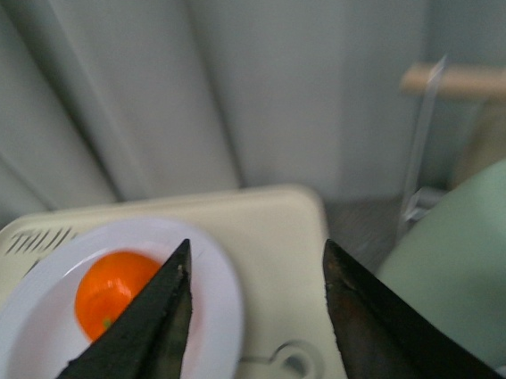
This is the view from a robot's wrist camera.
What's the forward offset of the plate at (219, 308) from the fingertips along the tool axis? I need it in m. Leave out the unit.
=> 0.115
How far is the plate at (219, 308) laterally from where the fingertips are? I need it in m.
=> left: 0.010
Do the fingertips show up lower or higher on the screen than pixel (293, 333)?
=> higher
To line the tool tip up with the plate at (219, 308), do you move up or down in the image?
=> down
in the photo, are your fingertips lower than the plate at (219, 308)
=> no
